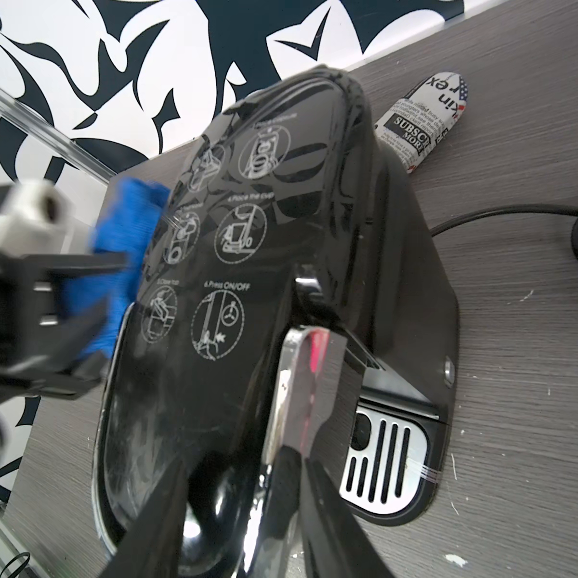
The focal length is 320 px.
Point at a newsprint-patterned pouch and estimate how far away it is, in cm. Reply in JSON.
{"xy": [425, 121], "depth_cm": 29.8}
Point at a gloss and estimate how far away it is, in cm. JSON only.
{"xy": [122, 251], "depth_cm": 19.3}
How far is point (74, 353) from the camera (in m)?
0.174
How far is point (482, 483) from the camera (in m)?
0.229
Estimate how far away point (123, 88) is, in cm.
60.4
